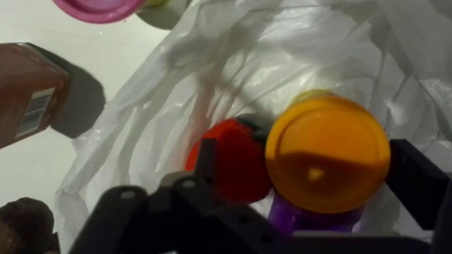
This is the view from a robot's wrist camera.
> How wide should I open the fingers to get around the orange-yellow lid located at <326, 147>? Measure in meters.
0.050 meters
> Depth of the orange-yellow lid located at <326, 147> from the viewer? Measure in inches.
6.0 inches
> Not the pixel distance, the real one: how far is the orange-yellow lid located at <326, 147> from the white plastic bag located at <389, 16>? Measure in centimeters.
7.0 centimeters
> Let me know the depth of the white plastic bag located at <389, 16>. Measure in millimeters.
166 millimeters
